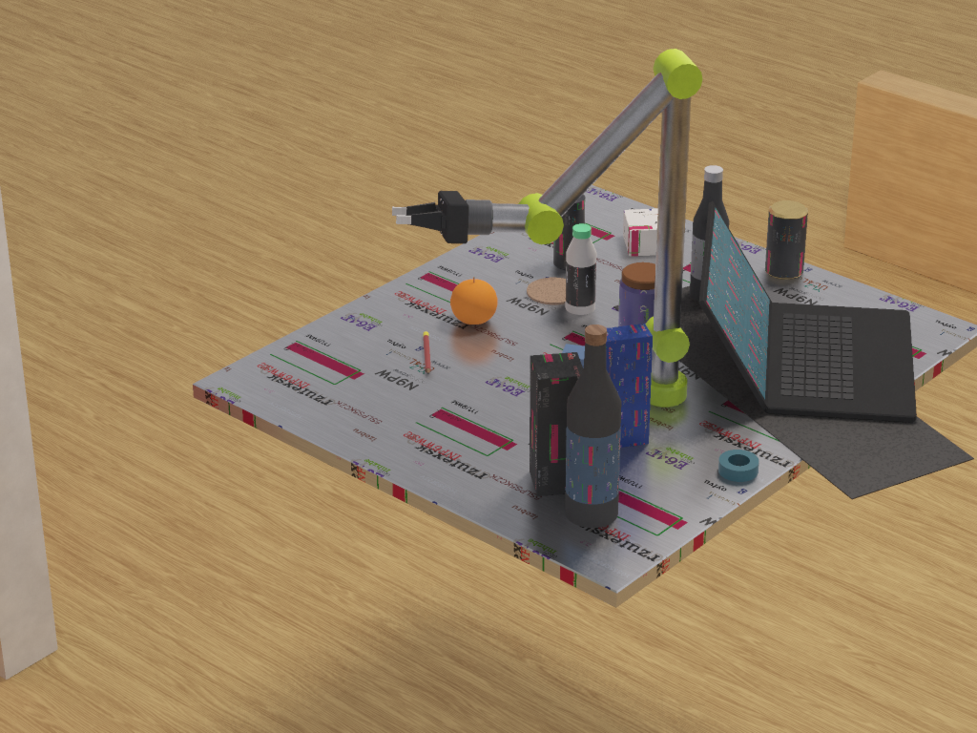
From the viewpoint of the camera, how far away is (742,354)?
344.4 cm

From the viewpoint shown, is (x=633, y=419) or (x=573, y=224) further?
(x=573, y=224)

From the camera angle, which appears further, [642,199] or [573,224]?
[642,199]

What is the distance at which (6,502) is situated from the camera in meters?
4.240

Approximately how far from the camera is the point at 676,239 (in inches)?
131.71

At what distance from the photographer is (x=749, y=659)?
445.2 cm

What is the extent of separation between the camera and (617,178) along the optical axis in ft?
20.871

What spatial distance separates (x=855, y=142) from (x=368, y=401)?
8.757ft

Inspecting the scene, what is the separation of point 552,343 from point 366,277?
2249 millimetres

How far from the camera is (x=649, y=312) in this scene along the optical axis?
3563mm

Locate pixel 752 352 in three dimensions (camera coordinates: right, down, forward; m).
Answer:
(0.410, -0.022, 3.499)

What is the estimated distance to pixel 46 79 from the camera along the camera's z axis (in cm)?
699.5

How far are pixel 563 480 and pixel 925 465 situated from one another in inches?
21.37

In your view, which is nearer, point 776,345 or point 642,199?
point 776,345

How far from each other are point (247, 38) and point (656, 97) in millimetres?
4247

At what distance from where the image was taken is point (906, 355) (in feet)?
11.767

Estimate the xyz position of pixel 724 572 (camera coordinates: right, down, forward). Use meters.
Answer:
(0.494, 0.430, 4.710)
